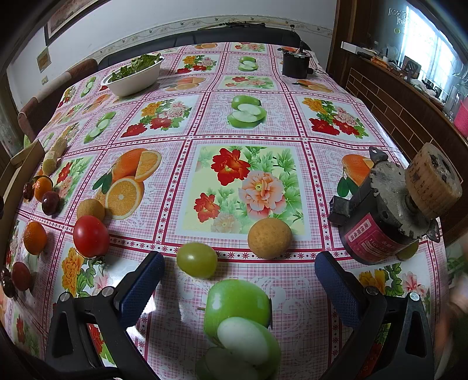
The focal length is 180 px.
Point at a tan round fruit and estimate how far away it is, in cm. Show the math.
Location: (270, 238)
Opposite edges: (254, 254), (285, 223)
Size in the image = √((285 − 254)² + (254 − 223)²) = 44 px
Physical size ≈ 2.6 cm
Depth = focal length × physical size / size in the image = 180 × 2.6 / 44 = 10.6 cm
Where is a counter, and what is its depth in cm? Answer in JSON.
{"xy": [322, 117], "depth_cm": 20.3}
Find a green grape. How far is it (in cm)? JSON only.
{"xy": [197, 259], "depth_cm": 9.5}
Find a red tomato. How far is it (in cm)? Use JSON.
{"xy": [91, 236], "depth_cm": 9.1}
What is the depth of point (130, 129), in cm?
20.5
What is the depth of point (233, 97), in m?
0.235
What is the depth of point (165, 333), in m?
0.082
